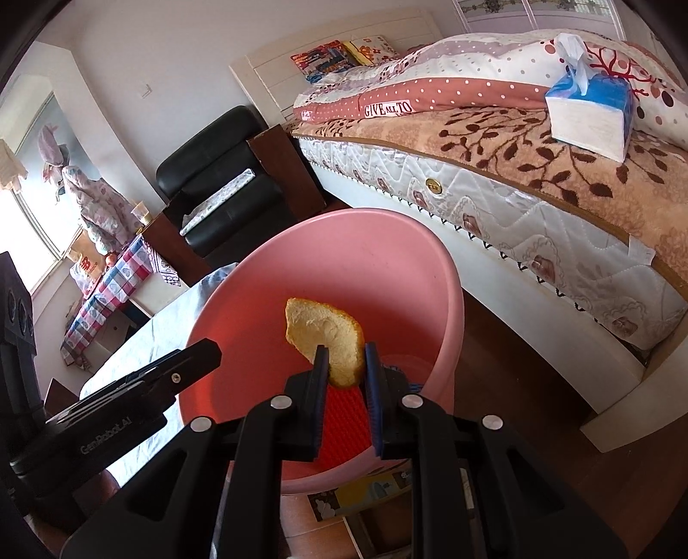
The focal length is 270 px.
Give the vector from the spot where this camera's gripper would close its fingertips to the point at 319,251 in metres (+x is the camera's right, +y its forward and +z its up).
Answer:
(-0.027, 0.127, 0.067)

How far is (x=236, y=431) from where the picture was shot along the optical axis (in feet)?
0.23

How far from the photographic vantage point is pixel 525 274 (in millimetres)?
359

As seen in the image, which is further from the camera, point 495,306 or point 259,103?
point 259,103

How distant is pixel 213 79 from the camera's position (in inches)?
50.41

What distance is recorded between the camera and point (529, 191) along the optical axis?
0.25 meters

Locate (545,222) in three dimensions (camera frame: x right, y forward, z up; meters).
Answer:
(0.254, 0.260, 0.077)

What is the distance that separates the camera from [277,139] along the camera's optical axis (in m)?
1.12

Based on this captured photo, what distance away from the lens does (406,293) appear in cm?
23.7

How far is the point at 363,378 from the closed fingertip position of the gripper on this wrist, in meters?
0.02

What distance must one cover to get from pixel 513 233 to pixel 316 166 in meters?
1.07

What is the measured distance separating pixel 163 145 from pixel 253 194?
1048 millimetres

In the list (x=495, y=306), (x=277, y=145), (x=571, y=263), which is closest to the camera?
(x=571, y=263)

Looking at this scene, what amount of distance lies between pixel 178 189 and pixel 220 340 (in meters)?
1.72

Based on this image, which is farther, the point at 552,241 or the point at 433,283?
the point at 552,241

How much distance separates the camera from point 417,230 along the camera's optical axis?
6.60 inches

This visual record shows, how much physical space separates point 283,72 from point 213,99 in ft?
1.76

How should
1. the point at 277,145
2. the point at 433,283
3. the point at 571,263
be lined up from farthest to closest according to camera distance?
the point at 277,145, the point at 571,263, the point at 433,283

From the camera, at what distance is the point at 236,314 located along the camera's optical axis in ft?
0.82

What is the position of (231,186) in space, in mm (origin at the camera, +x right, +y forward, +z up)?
(-620, 1287, 530)

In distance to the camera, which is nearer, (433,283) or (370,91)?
(433,283)

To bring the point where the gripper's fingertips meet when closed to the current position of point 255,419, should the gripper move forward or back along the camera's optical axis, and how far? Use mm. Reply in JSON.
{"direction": "back", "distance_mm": 61}

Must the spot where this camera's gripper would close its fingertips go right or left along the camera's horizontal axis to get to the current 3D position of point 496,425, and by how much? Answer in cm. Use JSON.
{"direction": "right", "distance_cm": 4.6}

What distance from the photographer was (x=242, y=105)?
1.47m

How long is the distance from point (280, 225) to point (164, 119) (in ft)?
4.23

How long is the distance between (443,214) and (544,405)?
439 millimetres

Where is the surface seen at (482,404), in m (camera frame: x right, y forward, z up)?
(0.269, 0.432, -0.238)
